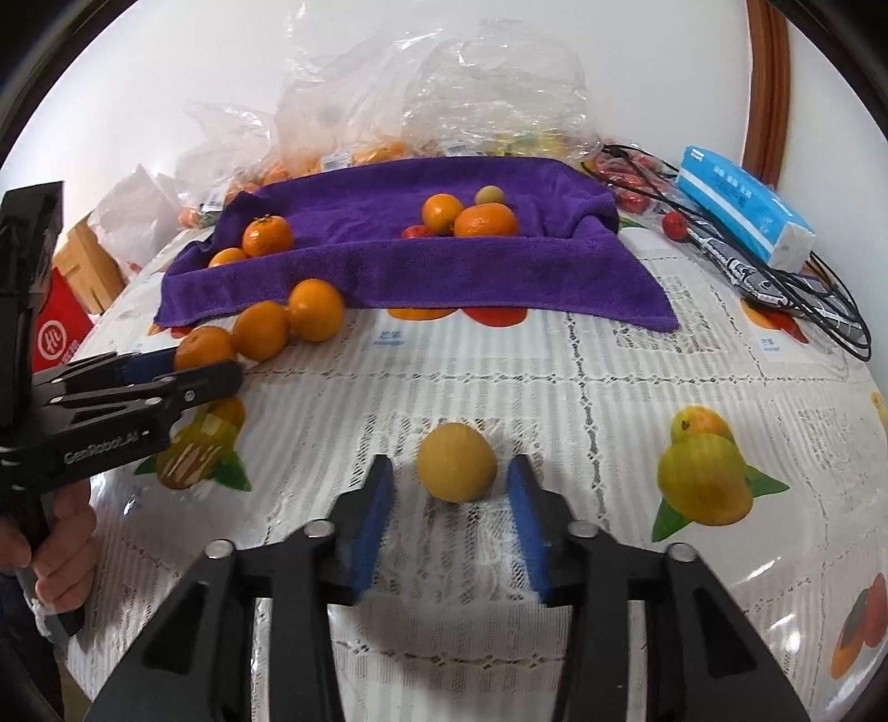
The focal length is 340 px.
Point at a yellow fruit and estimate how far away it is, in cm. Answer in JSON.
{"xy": [455, 461], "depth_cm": 10.7}
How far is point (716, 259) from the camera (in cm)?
21.2
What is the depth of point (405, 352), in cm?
17.2
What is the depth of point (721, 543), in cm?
9.0
